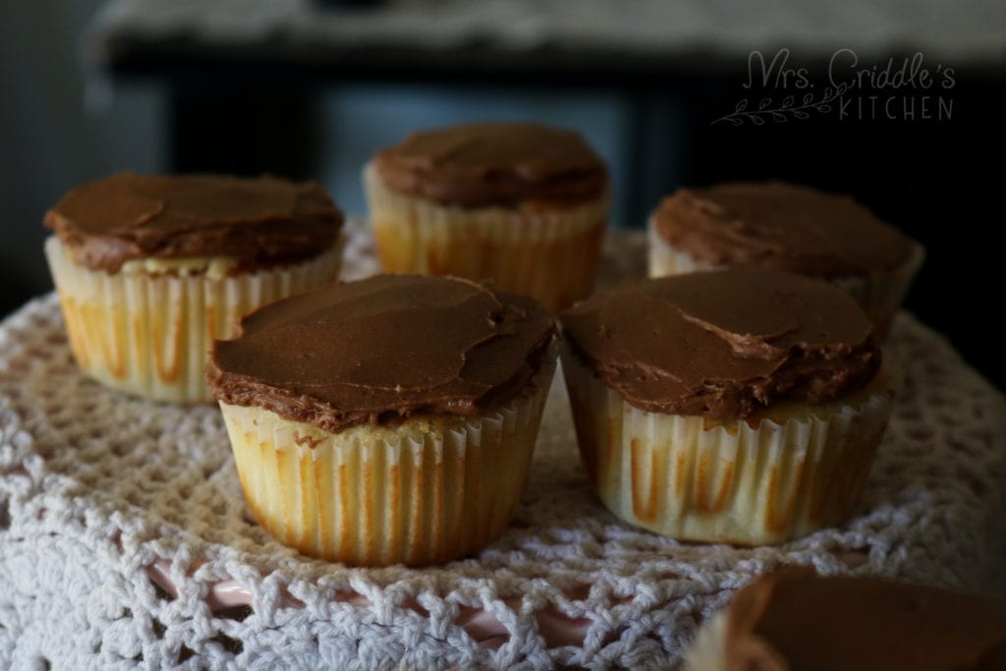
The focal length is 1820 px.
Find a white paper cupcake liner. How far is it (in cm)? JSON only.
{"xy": [389, 480], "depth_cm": 36.8}
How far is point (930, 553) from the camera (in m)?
0.37
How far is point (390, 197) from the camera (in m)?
0.49
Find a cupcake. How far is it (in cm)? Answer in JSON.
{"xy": [387, 417], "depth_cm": 36.2}
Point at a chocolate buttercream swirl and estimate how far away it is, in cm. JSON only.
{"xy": [381, 350], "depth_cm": 36.9}
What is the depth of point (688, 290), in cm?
40.1
